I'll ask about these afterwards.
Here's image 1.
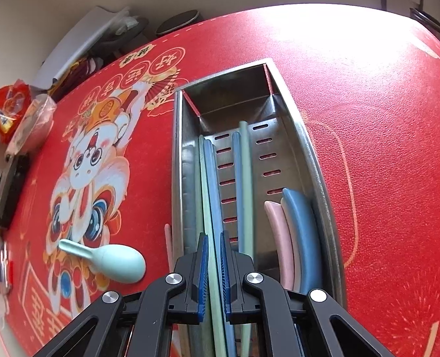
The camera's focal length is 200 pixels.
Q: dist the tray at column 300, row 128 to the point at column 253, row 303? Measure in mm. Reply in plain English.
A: Somewhere around 105 millimeters.
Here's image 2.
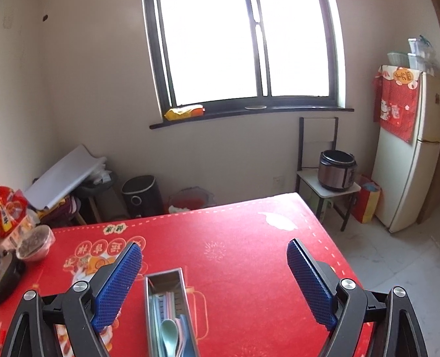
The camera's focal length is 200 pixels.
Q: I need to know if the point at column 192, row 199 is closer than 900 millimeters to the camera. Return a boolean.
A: False
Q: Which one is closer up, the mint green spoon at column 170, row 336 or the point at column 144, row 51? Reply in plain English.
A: I'd say the mint green spoon at column 170, row 336.
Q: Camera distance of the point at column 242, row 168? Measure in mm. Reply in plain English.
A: 1461 millimeters, roughly.
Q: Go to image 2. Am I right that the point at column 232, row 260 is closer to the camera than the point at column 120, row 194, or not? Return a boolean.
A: True
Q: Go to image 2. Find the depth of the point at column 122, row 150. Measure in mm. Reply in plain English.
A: That's 1278 millimeters.
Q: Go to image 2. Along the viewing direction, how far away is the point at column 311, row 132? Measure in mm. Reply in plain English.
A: Somewhere near 1400 millimeters.
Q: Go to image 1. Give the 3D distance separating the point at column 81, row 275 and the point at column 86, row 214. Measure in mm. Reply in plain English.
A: Looks like 80 millimeters.
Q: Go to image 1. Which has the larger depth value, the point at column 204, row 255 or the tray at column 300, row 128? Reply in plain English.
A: The tray at column 300, row 128 is the more distant one.
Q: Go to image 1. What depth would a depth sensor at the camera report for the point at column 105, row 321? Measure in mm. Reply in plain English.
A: Around 47 millimeters.
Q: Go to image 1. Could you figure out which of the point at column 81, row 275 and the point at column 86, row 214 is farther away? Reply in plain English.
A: The point at column 86, row 214 is the farther one.
